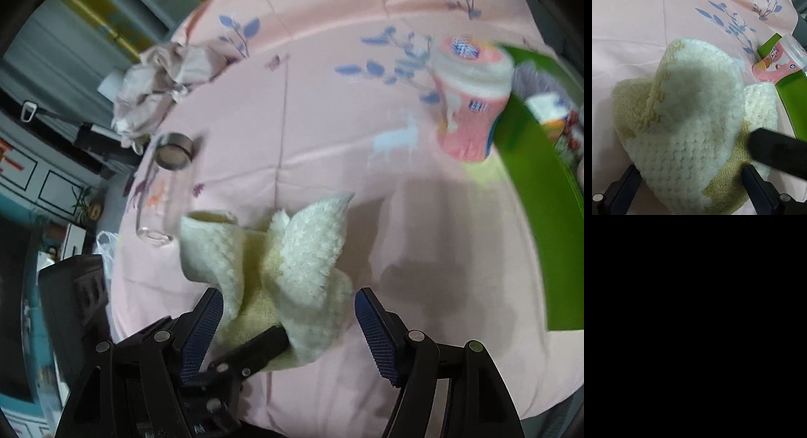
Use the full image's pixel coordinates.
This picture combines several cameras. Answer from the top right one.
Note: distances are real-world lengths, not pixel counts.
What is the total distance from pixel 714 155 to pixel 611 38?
0.184m

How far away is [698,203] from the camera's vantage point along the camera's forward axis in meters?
0.082

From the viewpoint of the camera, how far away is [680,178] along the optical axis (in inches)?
3.22

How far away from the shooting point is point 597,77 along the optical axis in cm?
12.7

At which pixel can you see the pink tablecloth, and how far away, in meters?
[594,138], 0.103 meters

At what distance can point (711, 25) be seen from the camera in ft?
0.943

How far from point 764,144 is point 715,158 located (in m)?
0.032

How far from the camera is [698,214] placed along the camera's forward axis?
0.269ft

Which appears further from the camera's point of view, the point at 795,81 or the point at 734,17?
the point at 734,17

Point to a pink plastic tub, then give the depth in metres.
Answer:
[779,62], 0.226 metres

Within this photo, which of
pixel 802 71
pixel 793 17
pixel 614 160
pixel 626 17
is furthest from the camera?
pixel 793 17

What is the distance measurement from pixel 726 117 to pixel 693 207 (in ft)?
0.204

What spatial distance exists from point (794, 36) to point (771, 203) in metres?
0.970

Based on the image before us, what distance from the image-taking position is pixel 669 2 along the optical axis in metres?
0.261

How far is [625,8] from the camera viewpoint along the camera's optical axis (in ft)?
0.635

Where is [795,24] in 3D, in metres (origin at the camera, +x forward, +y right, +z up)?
(0.627, 0.535, 0.485)

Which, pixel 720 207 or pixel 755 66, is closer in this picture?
pixel 720 207

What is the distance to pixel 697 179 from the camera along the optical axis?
8.3 centimetres

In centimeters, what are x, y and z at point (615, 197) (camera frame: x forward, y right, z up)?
(6.2, -4.6, -4.8)
